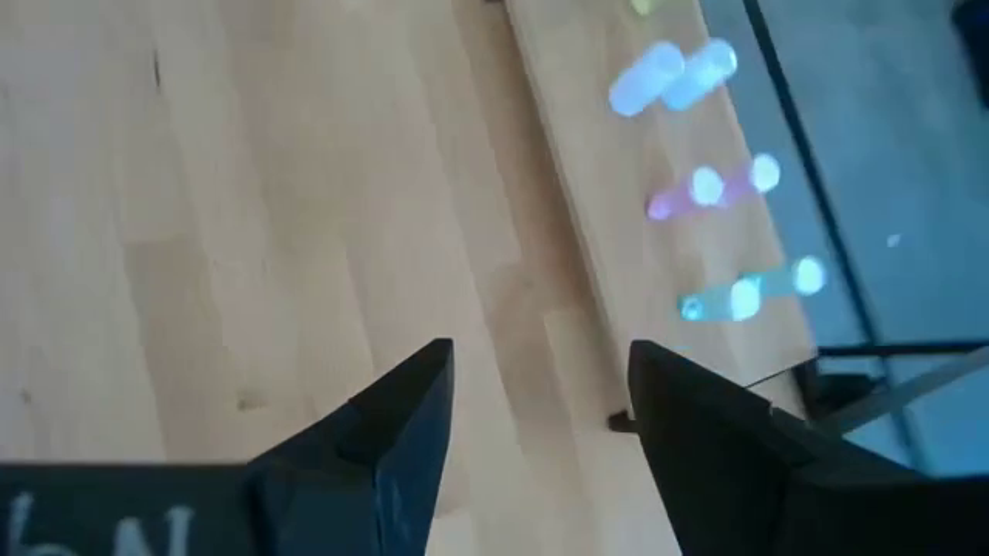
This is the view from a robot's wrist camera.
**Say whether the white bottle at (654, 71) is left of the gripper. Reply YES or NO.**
NO.

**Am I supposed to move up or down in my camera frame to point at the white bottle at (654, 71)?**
up

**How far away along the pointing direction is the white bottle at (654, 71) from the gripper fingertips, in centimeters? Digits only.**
32

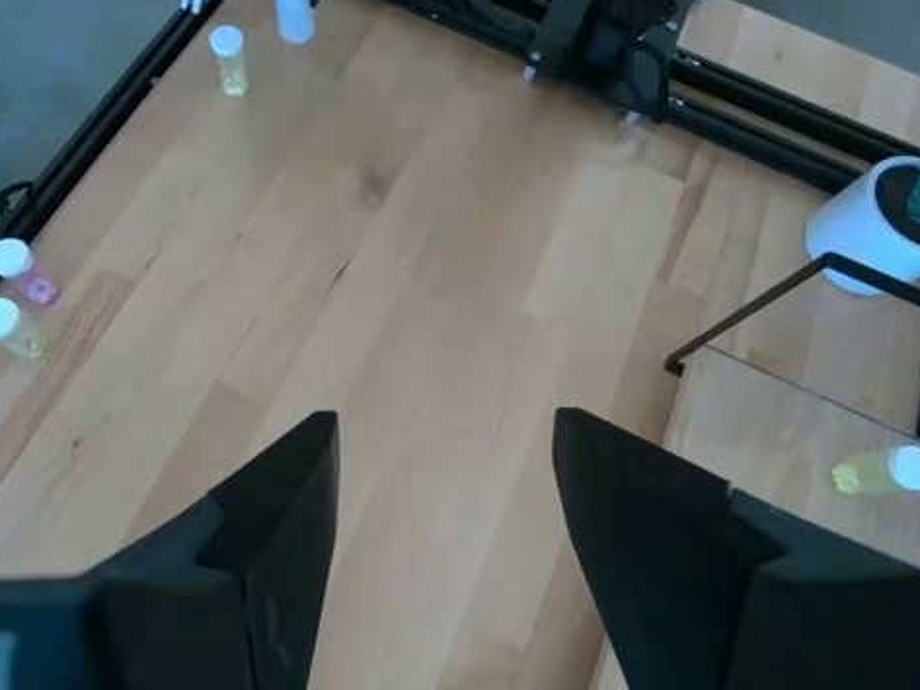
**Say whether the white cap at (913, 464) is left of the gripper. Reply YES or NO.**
NO.

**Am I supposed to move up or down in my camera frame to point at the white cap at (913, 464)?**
down

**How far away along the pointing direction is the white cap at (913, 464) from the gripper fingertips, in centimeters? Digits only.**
24

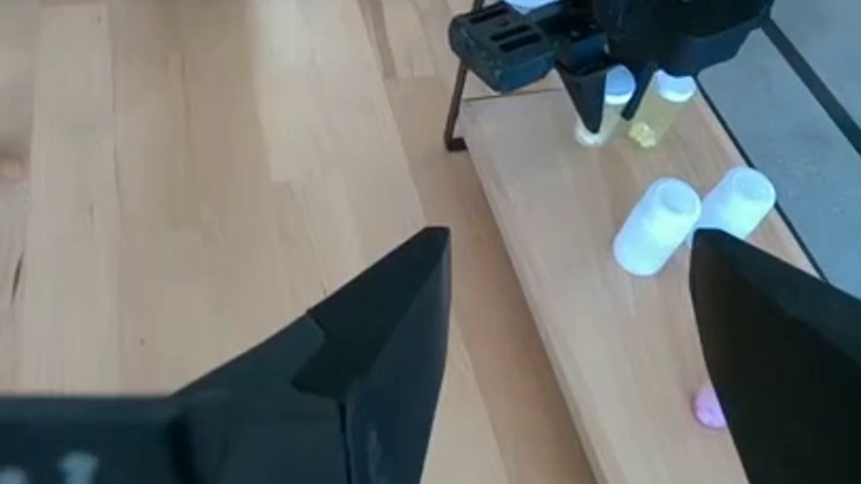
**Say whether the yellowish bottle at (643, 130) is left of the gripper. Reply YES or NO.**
NO.

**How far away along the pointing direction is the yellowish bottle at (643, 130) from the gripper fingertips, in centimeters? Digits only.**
36

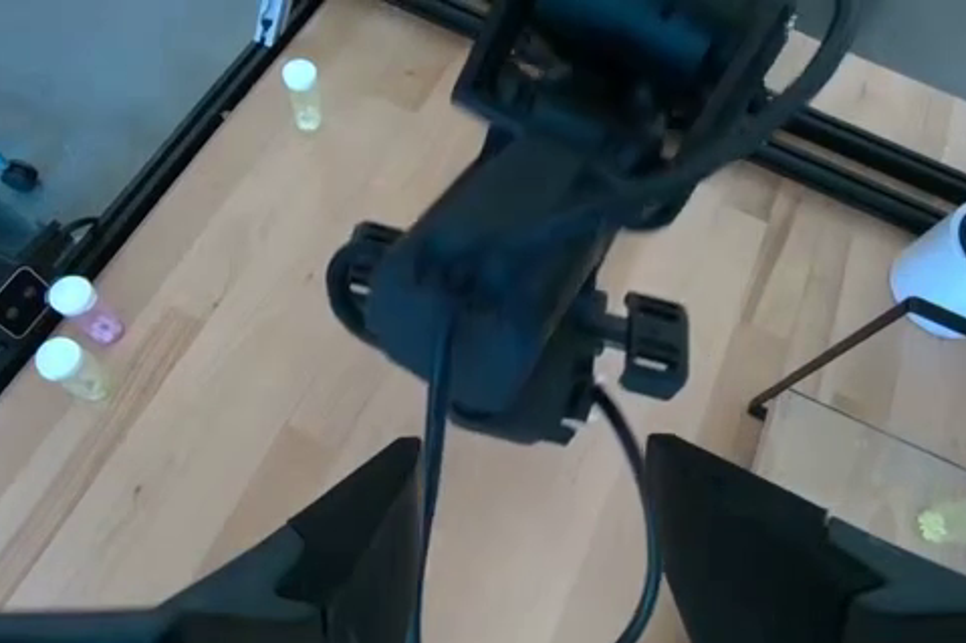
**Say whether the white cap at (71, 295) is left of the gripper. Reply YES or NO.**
YES.

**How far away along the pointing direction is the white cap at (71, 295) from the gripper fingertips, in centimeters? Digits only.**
32

